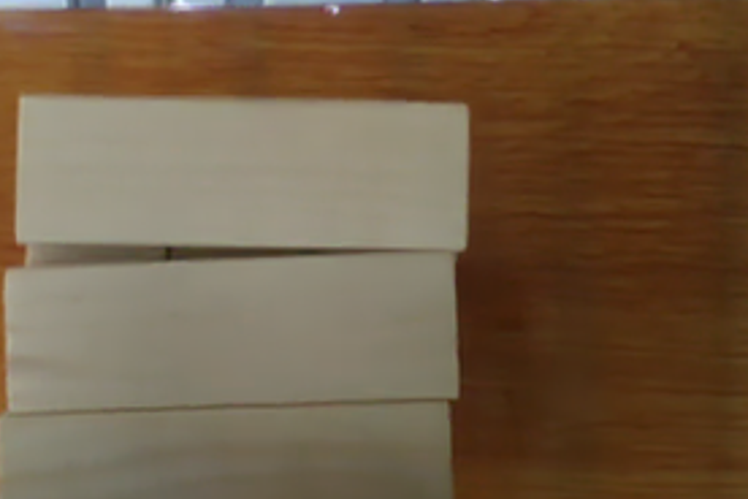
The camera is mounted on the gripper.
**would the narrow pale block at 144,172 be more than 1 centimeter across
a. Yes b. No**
a

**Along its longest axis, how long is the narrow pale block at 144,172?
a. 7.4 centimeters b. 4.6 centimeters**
a

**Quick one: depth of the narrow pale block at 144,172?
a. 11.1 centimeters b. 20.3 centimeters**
b

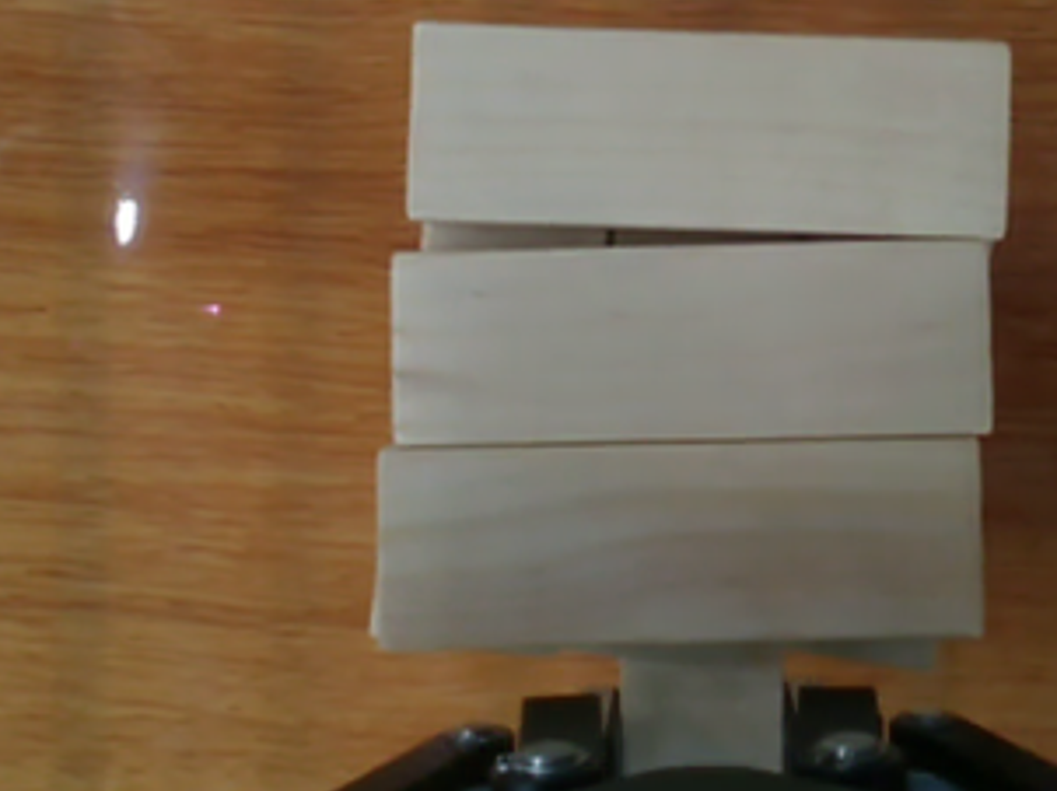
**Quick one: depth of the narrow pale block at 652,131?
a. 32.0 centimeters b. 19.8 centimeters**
b

